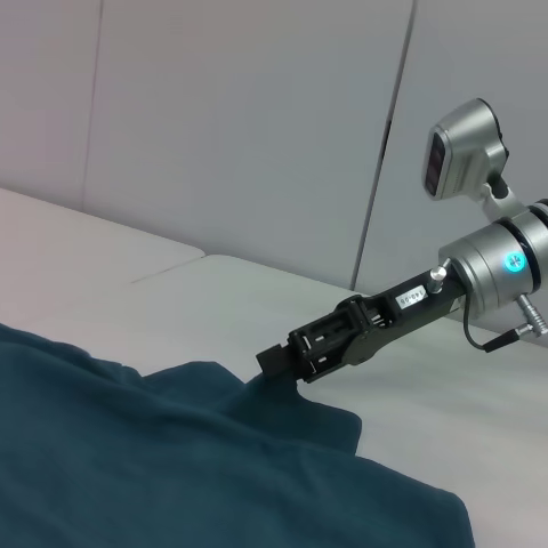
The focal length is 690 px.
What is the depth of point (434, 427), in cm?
53.5
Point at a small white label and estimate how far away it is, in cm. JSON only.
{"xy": [416, 293], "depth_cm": 49.8}
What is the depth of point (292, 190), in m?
0.85
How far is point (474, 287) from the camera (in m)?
0.49
